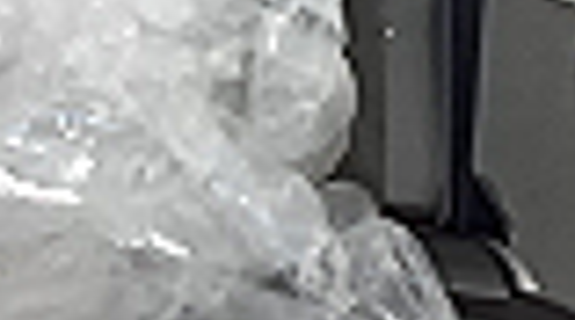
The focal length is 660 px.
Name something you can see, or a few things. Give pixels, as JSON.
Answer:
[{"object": "trash bag", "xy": [32, 141]}]

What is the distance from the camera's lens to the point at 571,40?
61.4 cm

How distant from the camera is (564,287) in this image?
604 millimetres

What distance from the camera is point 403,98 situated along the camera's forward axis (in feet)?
1.840

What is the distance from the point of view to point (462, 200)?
55.8 centimetres

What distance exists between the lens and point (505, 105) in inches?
22.69

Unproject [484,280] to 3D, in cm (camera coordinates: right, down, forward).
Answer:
(13.5, 8.2, 46.3)

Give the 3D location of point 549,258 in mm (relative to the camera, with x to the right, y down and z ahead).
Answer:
(231, 86, 594)

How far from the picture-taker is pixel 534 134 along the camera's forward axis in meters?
0.590

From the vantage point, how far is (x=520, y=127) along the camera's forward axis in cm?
58.3

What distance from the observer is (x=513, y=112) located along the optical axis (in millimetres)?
579
